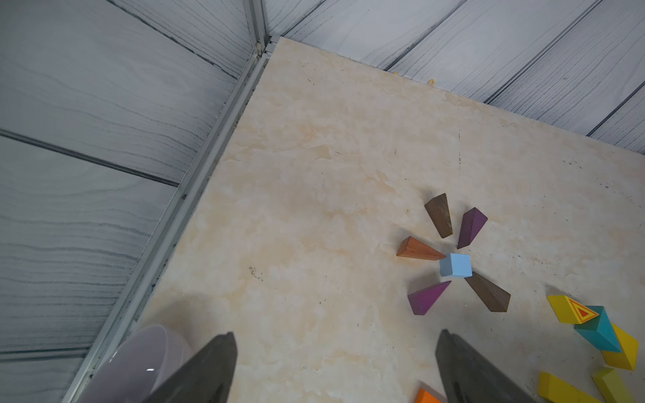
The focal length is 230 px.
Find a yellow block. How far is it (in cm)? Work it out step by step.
Pixel: (565, 309)
Edges: (563, 322), (575, 301)
Size in the image = sqrt((575 - 563)^2 + (322 - 301)^2) = 24 px
Actual size ≈ 3.5 cm
Distance from the camera = focal length * actual size / size in the image = 230 * 3.5 / 24 = 33.5 cm
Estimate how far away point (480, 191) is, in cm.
40.6
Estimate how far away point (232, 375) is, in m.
0.092
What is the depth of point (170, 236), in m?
0.339
